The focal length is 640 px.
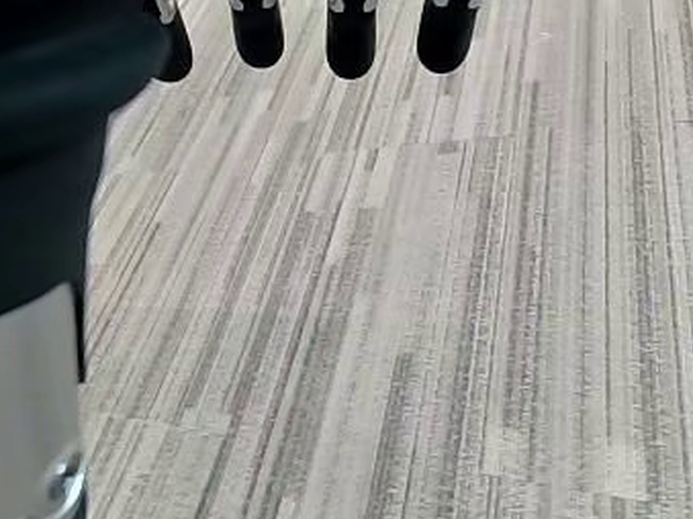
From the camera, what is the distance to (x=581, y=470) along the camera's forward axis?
585 millimetres

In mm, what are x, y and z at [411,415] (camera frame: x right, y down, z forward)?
(64, 154, 661)

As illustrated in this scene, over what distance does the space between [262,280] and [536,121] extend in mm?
407

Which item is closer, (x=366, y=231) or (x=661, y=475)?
(x=661, y=475)

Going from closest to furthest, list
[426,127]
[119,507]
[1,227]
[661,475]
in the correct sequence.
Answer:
1. [1,227]
2. [661,475]
3. [119,507]
4. [426,127]

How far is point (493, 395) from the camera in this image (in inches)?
25.49

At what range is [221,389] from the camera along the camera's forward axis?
757 mm

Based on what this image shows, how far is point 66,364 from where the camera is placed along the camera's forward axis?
0.220 ft

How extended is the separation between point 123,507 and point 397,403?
0.32 meters

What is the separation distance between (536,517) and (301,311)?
33.5cm

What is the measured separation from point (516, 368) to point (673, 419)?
136 mm

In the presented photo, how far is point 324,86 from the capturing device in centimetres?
102.7

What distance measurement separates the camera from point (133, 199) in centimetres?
103.4

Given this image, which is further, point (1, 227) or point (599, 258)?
point (599, 258)

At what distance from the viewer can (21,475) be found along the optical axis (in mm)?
68

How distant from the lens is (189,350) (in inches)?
31.89

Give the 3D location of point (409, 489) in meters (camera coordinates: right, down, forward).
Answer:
(0.057, 0.211, 0.622)

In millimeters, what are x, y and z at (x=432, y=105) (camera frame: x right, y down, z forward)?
(122, -221, 911)

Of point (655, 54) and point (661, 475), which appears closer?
point (661, 475)

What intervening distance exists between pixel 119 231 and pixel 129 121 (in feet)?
0.93

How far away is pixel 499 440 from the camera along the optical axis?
62.0cm

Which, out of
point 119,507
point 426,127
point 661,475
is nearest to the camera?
point 661,475

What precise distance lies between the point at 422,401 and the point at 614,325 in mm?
200
